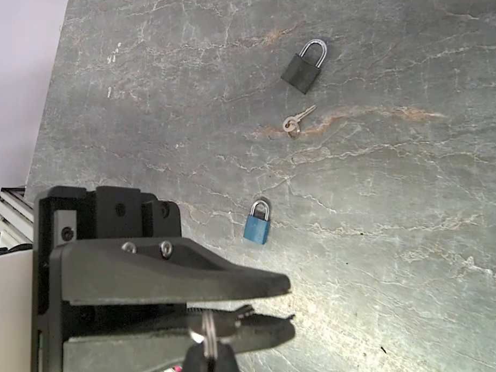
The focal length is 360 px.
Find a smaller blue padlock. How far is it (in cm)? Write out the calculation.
Pixel: (257, 226)
Opposite edges: (253, 241), (263, 200)
Size in the image = √((263 − 253)² + (241 − 200)²) = 42 px
Real size ≈ 4.4 cm
Distance from the camera = focal length × real size / size in the image = 360 × 4.4 / 42 = 37.7 cm
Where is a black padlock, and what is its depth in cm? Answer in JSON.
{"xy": [300, 75], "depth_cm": 37.7}
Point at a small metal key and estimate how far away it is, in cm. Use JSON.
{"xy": [293, 120], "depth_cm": 38.4}
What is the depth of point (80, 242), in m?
0.142
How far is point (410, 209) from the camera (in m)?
0.320
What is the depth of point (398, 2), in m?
0.337
